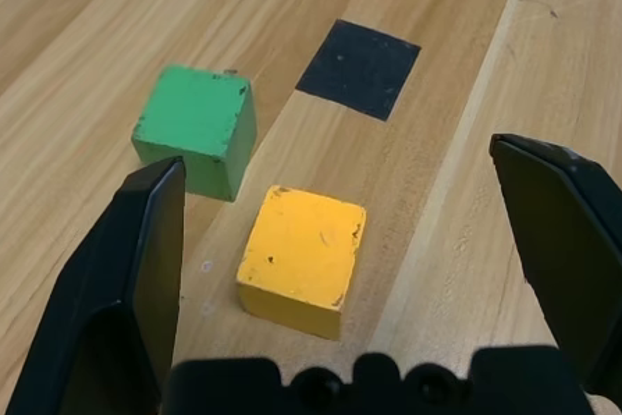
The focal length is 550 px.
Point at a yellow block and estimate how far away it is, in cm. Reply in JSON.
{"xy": [295, 268], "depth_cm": 19.1}
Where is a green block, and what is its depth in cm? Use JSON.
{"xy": [196, 117], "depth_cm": 22.8}
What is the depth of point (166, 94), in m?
0.236
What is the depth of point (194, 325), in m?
0.220
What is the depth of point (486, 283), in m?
0.224
